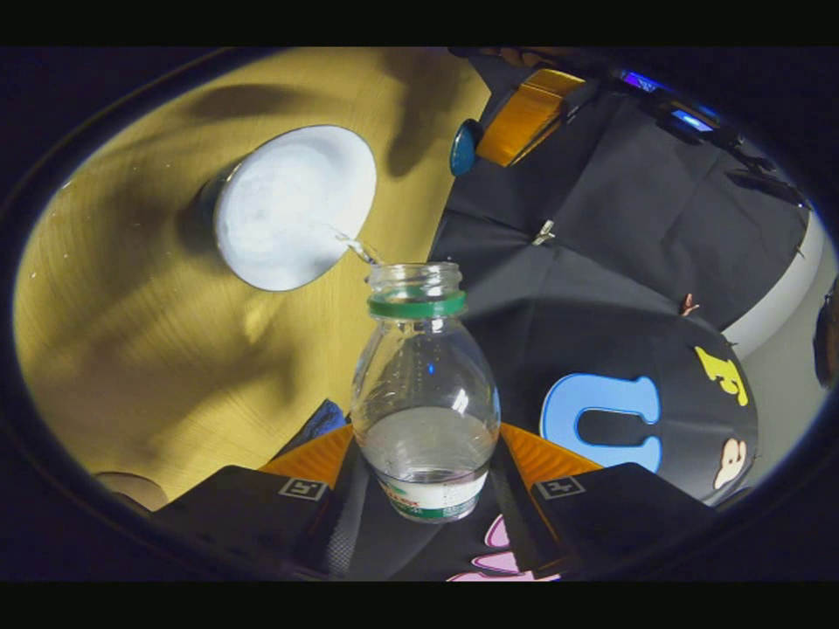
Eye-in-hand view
What gripper opening do I need for the bottle (centimetres)? Answer: 5.4
Depth estimate for the bottle, please. Answer in centimetres. Answer: 8.9
